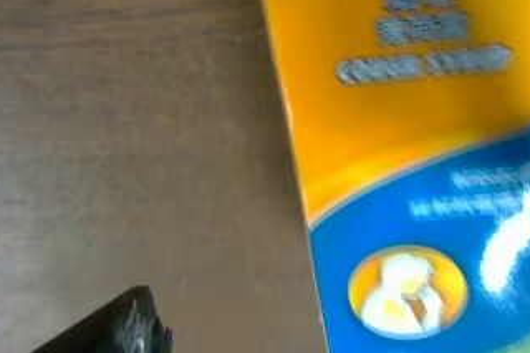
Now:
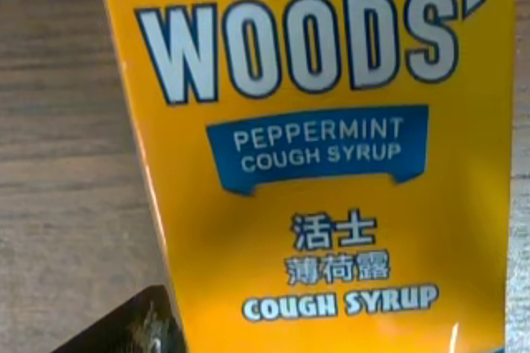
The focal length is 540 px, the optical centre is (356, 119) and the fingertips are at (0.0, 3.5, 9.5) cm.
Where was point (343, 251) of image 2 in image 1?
[427, 11]
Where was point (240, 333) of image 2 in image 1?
[334, 94]
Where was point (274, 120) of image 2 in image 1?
out of view
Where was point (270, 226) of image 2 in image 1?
out of view
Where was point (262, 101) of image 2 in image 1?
out of view
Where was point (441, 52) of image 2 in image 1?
out of view
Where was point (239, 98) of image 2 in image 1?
out of view
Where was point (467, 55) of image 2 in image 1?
out of view
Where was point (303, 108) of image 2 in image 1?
out of view
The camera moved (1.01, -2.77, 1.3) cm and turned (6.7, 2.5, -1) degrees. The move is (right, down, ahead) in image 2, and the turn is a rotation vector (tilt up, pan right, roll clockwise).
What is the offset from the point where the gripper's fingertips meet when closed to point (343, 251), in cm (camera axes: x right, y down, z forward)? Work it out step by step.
Match in image 1: (427, 11)
Lens distortion: small
Corrected for the turn = (427, 11) rotated by (-6.7, -2.5, 1) degrees = (403, 77)
Disparity in y = 77 - 251 = -174 px
Pixels from centre = 77 - 119 = -42 px
Depth = (focal length * move down - pixels from centre * move ahead) / disparity = (540 * (-2.77) - (-42) * 1.3) / (-174) = (-1495.8 - (-54.6)) / (-174) = -1441.2 / (-174) = 8.3 cm
Right of the camera = (x - centre x) * depth / focal length = (343 - 356) * 8.3 / 540 = -0.2 cm
Down from the camera = (y - centre y) * depth / focal length = (251 - 119) * 8.3 / 540 = 2.0 cm
Offset = (right, down, depth) - fingertips = (-0.2, 2.0, 8.3) - (0.0, 3.5, 9.5) = (-0.2, -1.5, -1.2) cm
Is that point where the fingertips would close? maybe
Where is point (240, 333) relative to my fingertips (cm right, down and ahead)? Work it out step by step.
Match in image 1: (334, 94)
Lens distortion: small
Corrected for the turn = (334, 94) rotated by (-6.7, -2.5, 1) degrees = (310, 157)
Disparity in y = 157 - 333 = -176 px
Pixels from centre = 157 - 119 = 38 px
Depth = (focal length * move down - pixels from centre * move ahead) / disparity = (540 * (-2.77) - 38 * 1.3) / (-176) = (-1495.8 - 49.4) / (-176) = -1545.2 / (-176) = 8.8 cm
Right of the camera = (x - centre x) * depth / focal length = (240 - 356) * 8.8 / 540 = -1.9 cm
Down from the camera = (y - centre y) * depth / focal length = (333 - 119) * 8.8 / 540 = 3.5 cm
Offset = (right, down, depth) - fingertips = (-1.9, 3.5, 8.8) - (0.0, 3.5, 9.5) = (-1.9, 0.0, -0.7) cm
Is that point where the fingertips would close? yes
